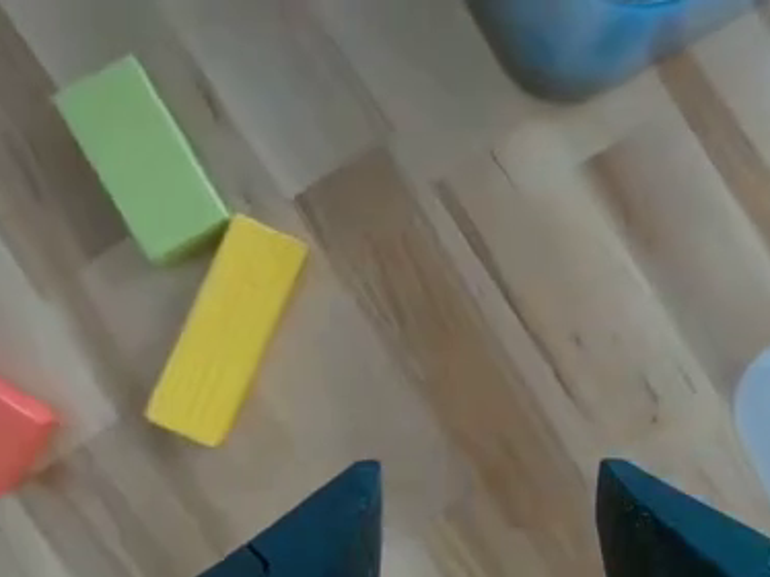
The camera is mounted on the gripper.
(1) Pulling the yellow bar near (204, 382) to centre it in the picture: is the leading edge its right or left side?
Solution: right
(2) Trimming the image from the top edge downward, which of the light green bar near (130, 141) or the yellow bar near (204, 382) stays visible longer?
Solution: the yellow bar
